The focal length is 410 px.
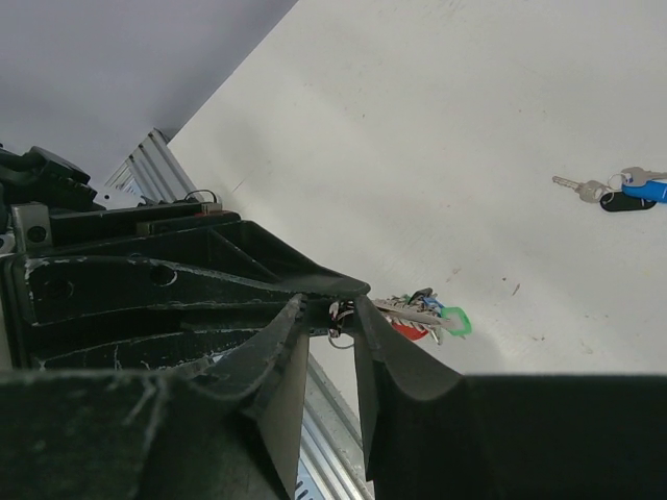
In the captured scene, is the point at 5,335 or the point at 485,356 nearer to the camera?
the point at 5,335

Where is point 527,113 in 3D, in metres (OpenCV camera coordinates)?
(0.234, -0.170, 0.488)

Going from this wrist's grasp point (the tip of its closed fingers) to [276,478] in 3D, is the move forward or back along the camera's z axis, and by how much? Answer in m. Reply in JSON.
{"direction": "back", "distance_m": 0.075}

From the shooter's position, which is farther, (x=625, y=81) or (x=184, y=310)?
(x=625, y=81)

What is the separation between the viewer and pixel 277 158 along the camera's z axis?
635 mm

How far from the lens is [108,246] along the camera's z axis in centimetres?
15.3

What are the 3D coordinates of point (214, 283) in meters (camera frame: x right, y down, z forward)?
(-0.046, 0.012, 0.155)

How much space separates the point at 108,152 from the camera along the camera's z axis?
777 millimetres

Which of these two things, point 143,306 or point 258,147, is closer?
point 143,306

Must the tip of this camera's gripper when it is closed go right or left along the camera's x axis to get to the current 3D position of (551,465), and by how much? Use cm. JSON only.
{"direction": "right", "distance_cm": 1.8}

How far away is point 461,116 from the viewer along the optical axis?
1.720 ft

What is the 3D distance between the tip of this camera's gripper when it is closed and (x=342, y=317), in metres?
0.017

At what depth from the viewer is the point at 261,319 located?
0.529ft

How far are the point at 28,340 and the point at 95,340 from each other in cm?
2.0

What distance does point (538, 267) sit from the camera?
17.17 inches

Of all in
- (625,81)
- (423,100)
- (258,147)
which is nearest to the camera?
(625,81)

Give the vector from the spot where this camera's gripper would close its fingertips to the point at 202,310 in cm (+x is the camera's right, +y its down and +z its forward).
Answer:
(-5.0, 0.5, 0.8)

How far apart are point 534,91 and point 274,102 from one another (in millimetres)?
393

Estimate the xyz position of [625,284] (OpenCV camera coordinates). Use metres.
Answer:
(0.288, 0.032, 0.398)

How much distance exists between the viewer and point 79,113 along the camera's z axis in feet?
2.278

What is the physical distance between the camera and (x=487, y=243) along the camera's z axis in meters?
0.465

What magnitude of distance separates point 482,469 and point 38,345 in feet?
0.519

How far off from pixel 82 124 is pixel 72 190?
0.568 meters

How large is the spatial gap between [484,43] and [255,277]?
1.716 feet

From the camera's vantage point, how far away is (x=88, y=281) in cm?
13.9

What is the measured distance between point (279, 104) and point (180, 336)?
581 mm

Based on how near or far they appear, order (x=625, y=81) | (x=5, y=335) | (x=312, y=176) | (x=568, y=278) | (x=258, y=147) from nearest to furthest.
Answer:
(x=5, y=335) < (x=568, y=278) < (x=625, y=81) < (x=312, y=176) < (x=258, y=147)
